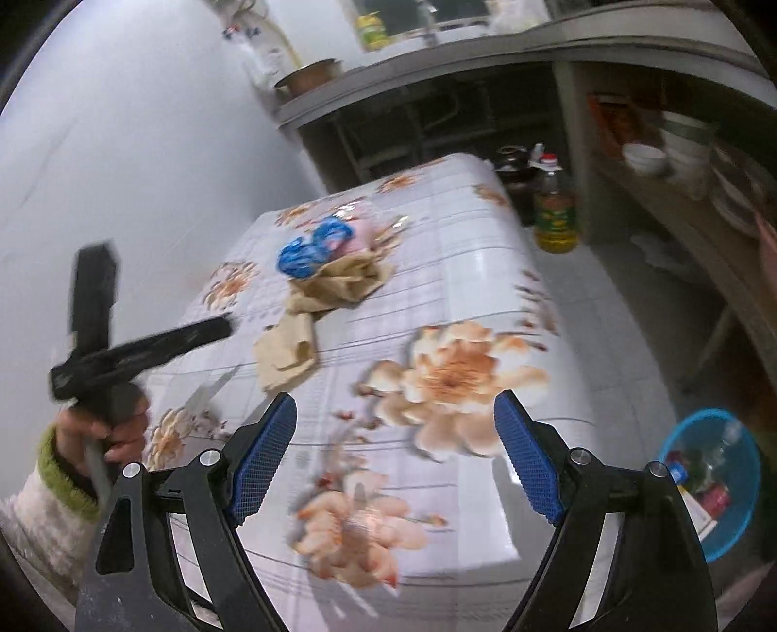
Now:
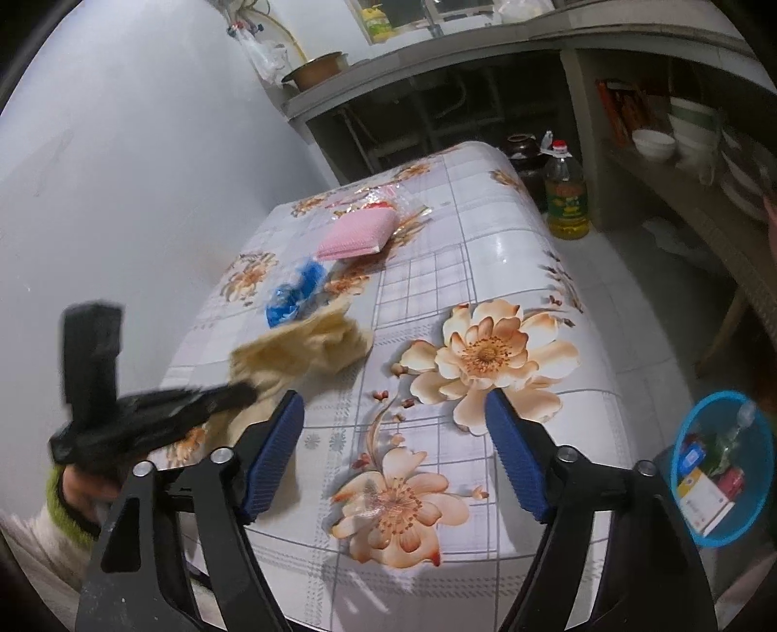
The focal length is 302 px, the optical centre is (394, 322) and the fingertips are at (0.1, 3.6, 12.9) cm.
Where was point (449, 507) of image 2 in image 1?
[408, 532]
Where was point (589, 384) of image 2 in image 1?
[557, 413]
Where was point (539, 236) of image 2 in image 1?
[518, 254]
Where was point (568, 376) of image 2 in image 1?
[535, 403]
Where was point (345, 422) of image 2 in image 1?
[310, 440]
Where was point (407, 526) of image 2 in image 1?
[367, 547]
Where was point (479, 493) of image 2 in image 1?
[438, 520]
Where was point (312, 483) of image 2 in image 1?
[276, 499]
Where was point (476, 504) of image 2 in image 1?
[434, 531]
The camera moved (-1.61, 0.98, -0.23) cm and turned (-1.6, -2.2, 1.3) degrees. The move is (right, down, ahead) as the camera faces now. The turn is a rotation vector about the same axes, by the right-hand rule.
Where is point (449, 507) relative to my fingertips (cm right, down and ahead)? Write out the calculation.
Match in image 1: (408, 532)
Lens distortion: too large to triangulate
Depth ≈ 15.1 cm
Right of the camera ≈ 3.2 cm
Down from the camera ≈ 10.9 cm
From the fingertips = (right, down, depth) - fingertips = (3.2, 10.9, 15.1) - (0.1, 3.6, 12.9) = (3.1, 7.3, 2.2) cm
Would the fingertips close on that exact spot? no
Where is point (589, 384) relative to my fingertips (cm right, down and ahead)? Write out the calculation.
Match in image 1: (557, 413)
Lens distortion: large, but it has little effect on this depth
Corrected for the turn = (557, 413) rotated by (1.6, 2.2, -1.3) degrees = (573, 402)
Disparity in y = 402 - 384 = 18 px
Pixels from centre = 402 - 322 = 80 px
Depth = (focal length · move down - pixels from centre · move ahead) / disparity = (302 · 0.98 - 80 · (-0.23)) / 18 = (295.96 - (-18.4)) / 18 = 314.36 / 18 = 17.5 cm
Right of the camera ≈ 13.6 cm
Down from the camera ≈ 4.3 cm
From the fingertips = (right, down, depth) - fingertips = (13.6, 4.3, 17.5) - (0.1, 3.6, 12.9) = (13.5, 0.7, 4.6) cm
Would the fingertips close on that exact spot? no
